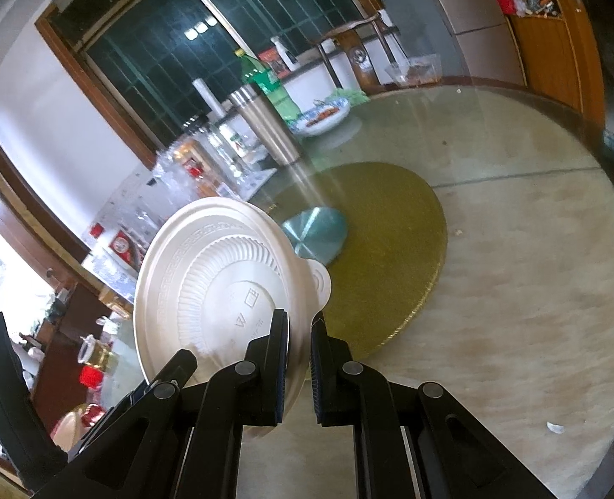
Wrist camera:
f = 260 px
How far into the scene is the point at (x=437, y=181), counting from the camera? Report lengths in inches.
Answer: About 11.6in.
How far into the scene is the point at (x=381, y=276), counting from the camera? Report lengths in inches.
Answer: About 9.1in.
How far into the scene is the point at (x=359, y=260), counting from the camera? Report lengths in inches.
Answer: About 10.1in.
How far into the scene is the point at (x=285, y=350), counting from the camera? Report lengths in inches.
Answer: About 3.7in.
